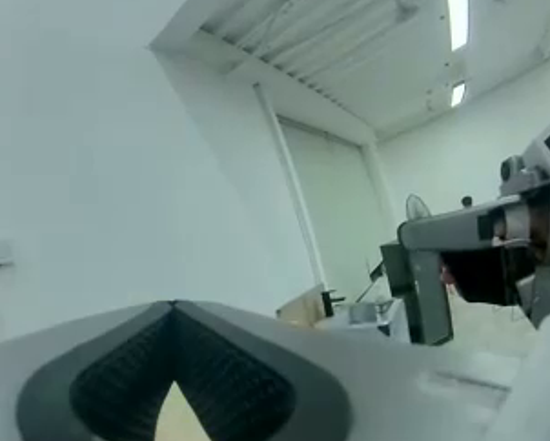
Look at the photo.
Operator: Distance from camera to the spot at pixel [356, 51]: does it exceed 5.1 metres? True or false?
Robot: false
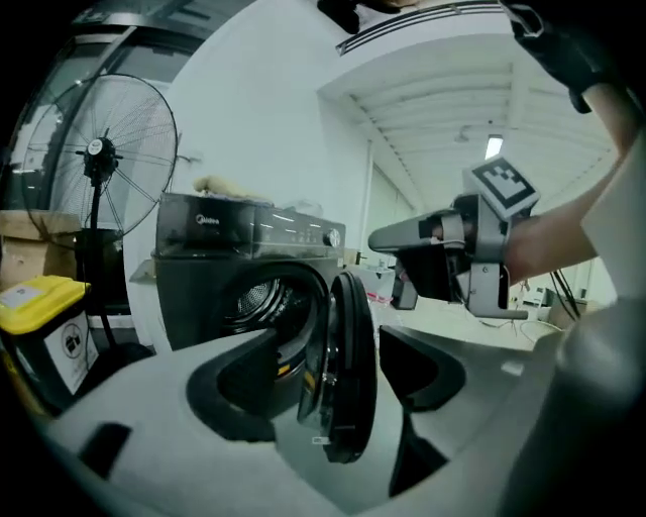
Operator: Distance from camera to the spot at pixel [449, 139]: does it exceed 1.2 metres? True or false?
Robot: true
